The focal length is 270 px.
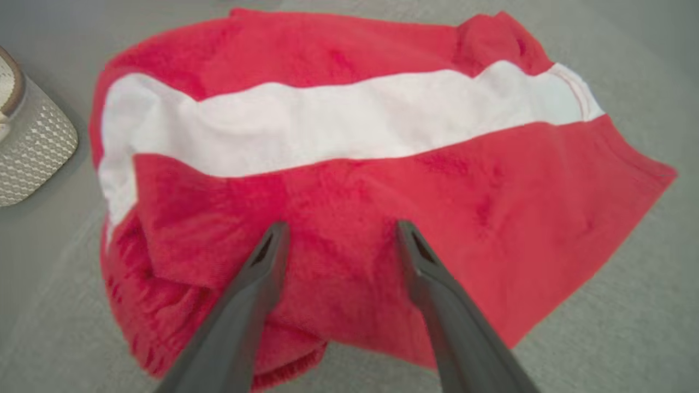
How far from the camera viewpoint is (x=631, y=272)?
0.530 ft

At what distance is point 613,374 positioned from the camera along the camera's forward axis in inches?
5.47

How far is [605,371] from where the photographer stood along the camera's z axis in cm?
13.9

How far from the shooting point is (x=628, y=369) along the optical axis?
141 mm

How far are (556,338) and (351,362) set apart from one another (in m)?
0.114

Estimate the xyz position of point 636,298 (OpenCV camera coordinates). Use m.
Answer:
(0.182, 0.056, 0.157)

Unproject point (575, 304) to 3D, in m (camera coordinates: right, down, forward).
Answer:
(0.132, 0.055, 0.149)

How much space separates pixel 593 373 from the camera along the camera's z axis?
138mm

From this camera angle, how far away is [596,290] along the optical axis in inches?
6.03

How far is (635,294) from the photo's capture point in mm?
157

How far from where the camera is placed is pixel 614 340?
5.73 inches
